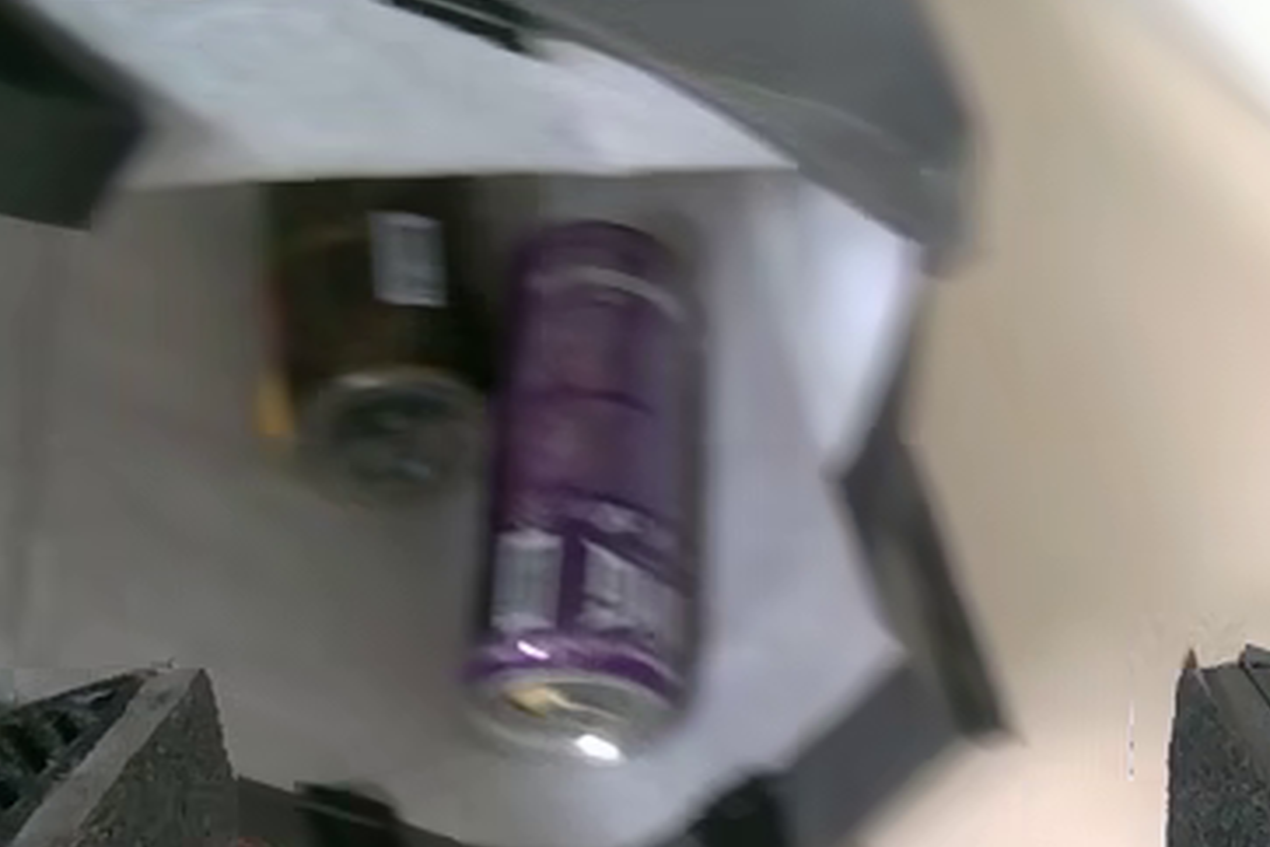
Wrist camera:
Laying a cloth over one half of the frame, right or left, which half leaves the part of the bag @ (15, 33) uncovered?
=> Right
In a left-to-right mirrored copy of this picture, which half holds the part of the bag @ (15, 33): right or left?
=> Right
